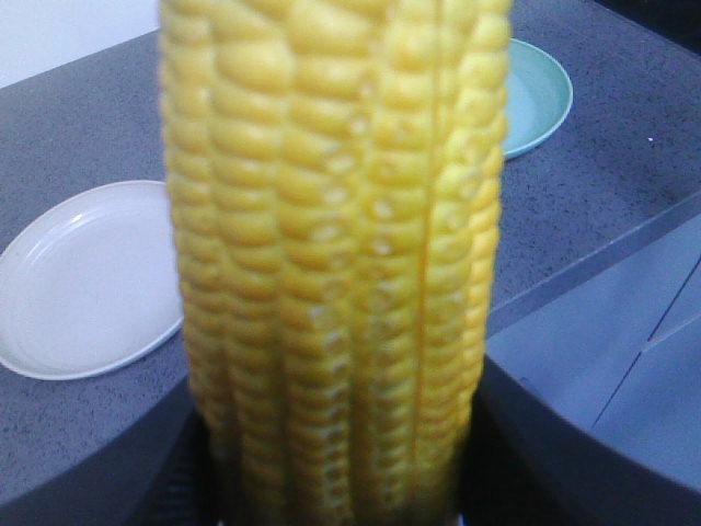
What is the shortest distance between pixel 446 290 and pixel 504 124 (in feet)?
0.082

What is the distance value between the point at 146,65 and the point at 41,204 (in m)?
0.236

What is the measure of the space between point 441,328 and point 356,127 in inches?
1.25

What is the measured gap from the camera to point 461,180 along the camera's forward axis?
7.2 cm

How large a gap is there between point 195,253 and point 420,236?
31mm

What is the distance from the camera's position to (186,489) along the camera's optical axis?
7.9 centimetres

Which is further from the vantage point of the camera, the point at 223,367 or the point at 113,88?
the point at 113,88

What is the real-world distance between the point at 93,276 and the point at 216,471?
43.0 centimetres

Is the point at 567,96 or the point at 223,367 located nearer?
the point at 223,367

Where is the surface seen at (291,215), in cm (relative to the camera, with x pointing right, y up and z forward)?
(-0.6, 0.3, 6.9)

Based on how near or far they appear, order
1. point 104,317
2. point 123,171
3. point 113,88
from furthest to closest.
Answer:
point 113,88, point 123,171, point 104,317

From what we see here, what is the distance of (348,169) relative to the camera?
0.220 feet

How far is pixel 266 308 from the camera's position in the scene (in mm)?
74

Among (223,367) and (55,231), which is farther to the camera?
(55,231)

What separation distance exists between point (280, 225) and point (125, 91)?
658 millimetres

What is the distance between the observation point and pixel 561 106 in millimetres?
539

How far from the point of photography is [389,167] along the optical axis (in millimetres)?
68

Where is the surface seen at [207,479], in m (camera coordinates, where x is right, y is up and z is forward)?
(-0.021, -0.039, 0.089)

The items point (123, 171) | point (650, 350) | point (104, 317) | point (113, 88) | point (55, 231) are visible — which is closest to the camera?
point (104, 317)

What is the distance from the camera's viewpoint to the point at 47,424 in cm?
40.3

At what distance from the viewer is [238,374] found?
7.9 cm

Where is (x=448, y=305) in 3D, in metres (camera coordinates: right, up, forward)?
(0.016, -0.009, 0.077)

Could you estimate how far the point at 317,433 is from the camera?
79mm
